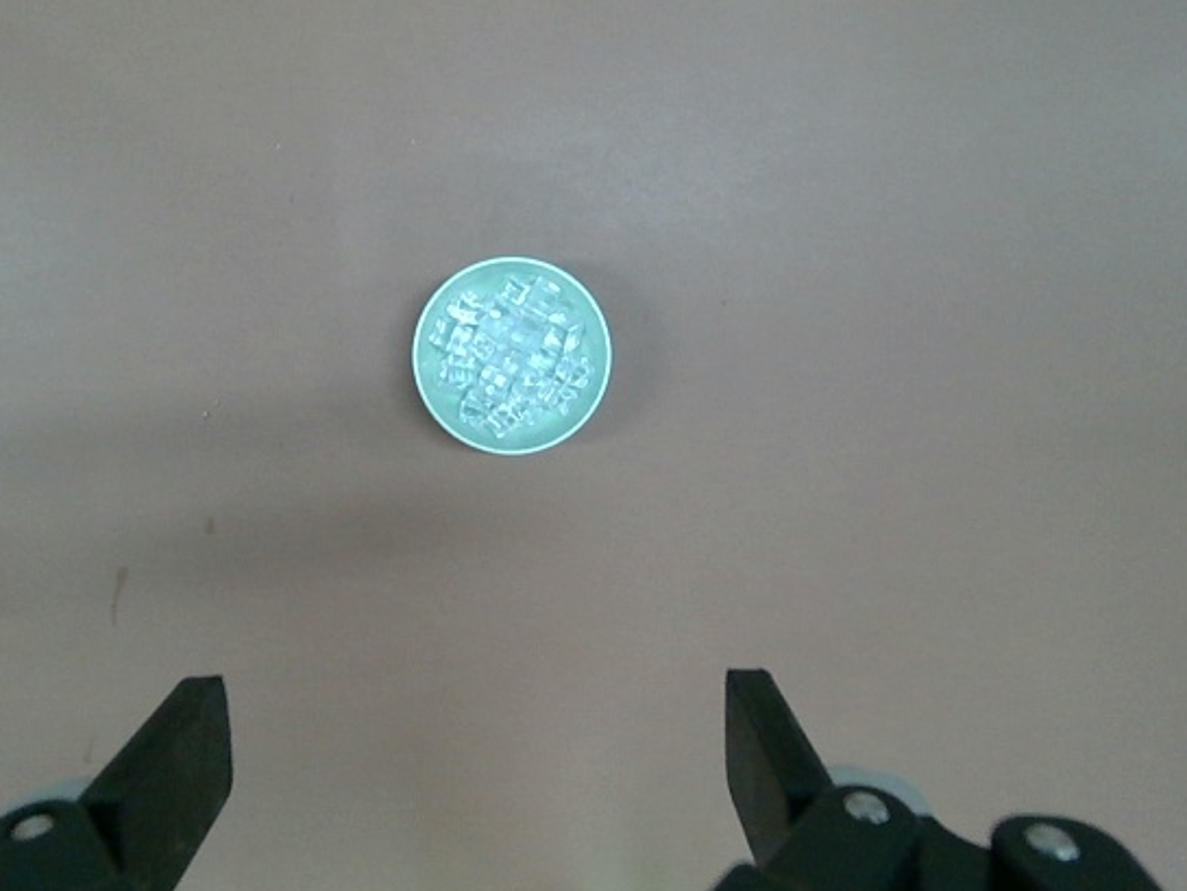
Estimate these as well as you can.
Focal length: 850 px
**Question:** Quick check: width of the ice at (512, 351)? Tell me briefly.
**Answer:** Roughly 10.9 centimetres.

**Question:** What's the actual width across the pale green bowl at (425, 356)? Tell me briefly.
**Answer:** Looks like 13.8 centimetres.

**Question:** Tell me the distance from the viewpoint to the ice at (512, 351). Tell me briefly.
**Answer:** 59.6 centimetres or so.

